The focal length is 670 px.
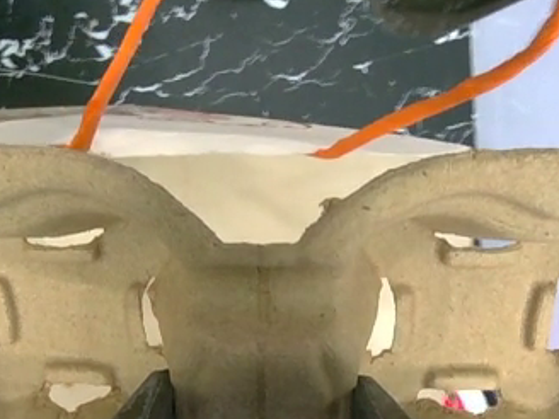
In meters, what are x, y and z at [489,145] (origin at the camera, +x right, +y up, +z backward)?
(0.197, 0.058, -0.640)

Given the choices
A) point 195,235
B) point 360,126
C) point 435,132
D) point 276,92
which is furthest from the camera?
point 435,132

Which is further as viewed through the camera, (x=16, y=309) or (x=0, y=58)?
(x=0, y=58)

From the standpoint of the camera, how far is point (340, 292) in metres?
0.13

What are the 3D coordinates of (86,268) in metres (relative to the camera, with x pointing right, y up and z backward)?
(-0.047, -0.014, -0.160)

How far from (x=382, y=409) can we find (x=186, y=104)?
0.38m

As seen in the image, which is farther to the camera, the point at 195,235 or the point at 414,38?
the point at 414,38

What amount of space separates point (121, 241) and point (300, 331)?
0.05 metres

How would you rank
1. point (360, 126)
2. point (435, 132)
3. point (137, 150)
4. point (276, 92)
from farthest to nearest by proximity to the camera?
point (435, 132), point (360, 126), point (276, 92), point (137, 150)

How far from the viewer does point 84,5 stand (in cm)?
41.6

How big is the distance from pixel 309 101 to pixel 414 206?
41.9cm

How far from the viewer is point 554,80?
1.863ft

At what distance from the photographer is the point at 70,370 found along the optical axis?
0.566 feet

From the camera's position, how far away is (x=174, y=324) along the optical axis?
13.2cm

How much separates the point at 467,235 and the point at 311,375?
1.61 inches

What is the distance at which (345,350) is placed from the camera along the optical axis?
0.13 meters

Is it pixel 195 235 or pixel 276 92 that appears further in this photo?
pixel 276 92

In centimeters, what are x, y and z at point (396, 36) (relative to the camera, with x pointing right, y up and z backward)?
(9.5, 14.0, -56.9)

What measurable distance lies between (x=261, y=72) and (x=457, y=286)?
0.36m

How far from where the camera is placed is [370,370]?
16.9cm

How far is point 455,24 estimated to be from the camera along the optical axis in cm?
13.1

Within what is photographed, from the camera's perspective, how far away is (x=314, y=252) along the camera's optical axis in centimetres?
12.0

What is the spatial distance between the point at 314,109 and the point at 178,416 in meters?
0.42
